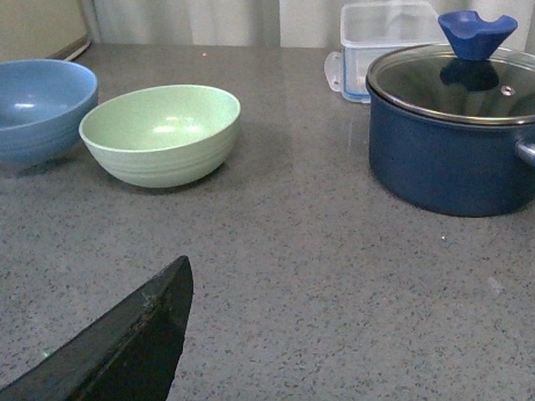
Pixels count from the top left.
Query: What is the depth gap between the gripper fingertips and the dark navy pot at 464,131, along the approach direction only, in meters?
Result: 0.215 meters
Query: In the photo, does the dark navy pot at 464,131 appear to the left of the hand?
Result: No
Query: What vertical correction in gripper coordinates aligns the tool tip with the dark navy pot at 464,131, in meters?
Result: 0.071 meters down
